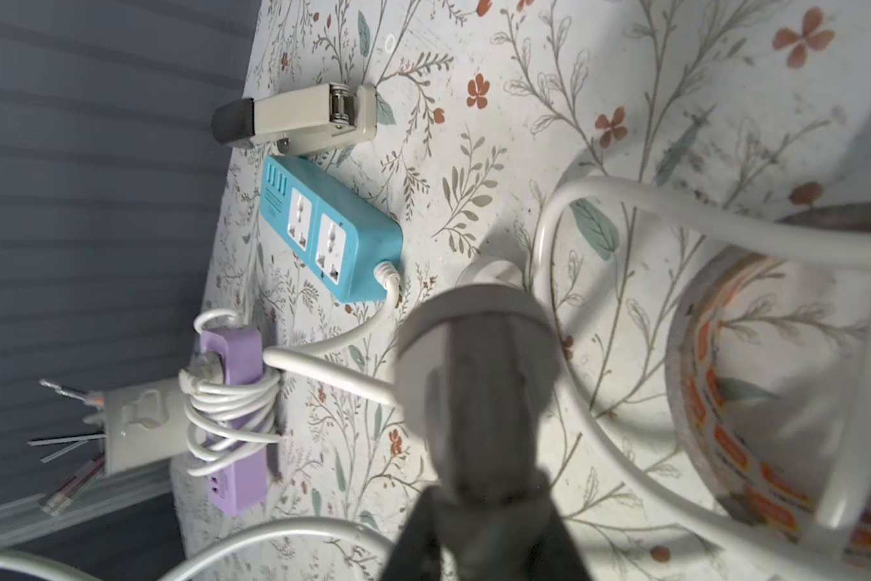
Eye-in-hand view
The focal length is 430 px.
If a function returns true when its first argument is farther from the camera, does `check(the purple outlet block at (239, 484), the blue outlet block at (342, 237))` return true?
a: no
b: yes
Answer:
b
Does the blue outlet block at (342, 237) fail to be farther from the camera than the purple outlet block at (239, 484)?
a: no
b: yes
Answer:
b
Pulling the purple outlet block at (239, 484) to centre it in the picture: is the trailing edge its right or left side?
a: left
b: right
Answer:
a
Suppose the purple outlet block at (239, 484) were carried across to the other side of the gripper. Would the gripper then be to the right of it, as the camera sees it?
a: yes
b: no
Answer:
b
